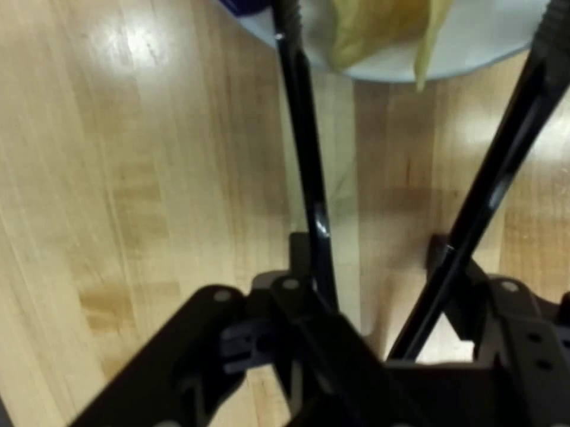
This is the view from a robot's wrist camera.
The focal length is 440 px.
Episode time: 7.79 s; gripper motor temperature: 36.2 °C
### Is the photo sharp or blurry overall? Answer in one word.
Blurry

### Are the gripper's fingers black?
Yes, they are black.

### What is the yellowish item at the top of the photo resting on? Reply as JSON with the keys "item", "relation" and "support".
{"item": "yellowish item", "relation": "on", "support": "white plate"}

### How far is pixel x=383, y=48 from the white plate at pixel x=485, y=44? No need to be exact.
about 26 mm

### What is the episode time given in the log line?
7.79 s

